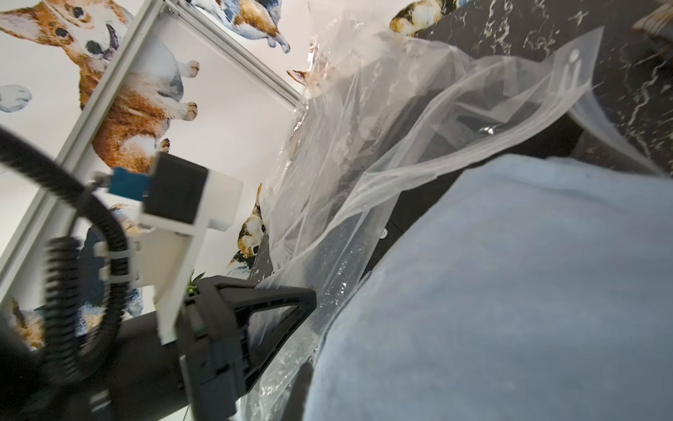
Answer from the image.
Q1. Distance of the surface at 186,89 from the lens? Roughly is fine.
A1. 68 centimeters

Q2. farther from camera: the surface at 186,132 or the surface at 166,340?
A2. The surface at 186,132

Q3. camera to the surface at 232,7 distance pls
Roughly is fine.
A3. 65 centimeters

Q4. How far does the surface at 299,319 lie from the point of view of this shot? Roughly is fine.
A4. 20 centimeters

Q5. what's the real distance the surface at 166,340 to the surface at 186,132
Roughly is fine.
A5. 66 centimeters

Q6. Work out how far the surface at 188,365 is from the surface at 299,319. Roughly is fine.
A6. 8 centimeters

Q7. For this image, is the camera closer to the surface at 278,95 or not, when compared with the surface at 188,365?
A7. Nope

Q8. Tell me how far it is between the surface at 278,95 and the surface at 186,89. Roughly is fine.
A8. 25 centimeters

